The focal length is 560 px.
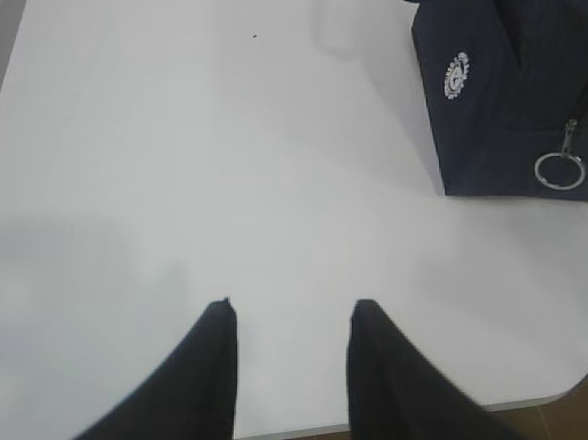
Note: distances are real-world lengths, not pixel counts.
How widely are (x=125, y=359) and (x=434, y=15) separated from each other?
37.2cm

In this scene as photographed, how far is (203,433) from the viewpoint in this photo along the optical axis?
0.082 meters

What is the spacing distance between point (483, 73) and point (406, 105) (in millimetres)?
120

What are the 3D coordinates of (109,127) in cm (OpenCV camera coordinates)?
(-16.8, -8.4, 50.7)

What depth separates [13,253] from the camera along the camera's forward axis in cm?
43.7

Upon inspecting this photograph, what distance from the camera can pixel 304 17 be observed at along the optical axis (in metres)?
0.581

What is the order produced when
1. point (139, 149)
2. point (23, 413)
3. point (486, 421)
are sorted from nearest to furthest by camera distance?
point (486, 421), point (23, 413), point (139, 149)

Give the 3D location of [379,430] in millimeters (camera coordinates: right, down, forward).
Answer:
(13, 33, 91)

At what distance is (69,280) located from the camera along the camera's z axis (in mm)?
422

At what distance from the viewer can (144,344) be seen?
0.393m

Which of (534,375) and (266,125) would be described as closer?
(534,375)

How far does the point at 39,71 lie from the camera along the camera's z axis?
1.813 ft

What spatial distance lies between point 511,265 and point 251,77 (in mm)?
287

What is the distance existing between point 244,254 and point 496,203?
0.657 feet

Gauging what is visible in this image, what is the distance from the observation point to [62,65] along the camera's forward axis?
1.823 feet

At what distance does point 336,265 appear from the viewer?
421 millimetres

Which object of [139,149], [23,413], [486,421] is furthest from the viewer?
[139,149]

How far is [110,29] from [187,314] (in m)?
0.345

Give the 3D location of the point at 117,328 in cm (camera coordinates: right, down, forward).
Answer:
(-12.4, 7.6, 40.0)

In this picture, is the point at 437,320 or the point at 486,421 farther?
the point at 437,320

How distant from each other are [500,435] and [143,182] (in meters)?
0.429

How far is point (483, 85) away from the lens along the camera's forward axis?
15.31 inches
